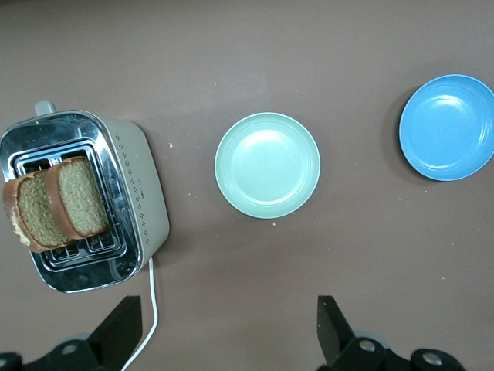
Compute the distance along the gripper's forward axis from the finger tips to the mint-green plate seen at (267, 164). (in inches) Leave out the unit.
16.7
Please say distance from gripper finger tip until the toaster. (in inches) Leave out the unit.
13.6
In this picture, the mint-green plate is left of the gripper or right?
right
In the picture from the camera on the wrist, what's the up/down difference between the mint-green plate and the gripper's direction line, in inches? Leave out the unit. Use signs: + is up.
2.9
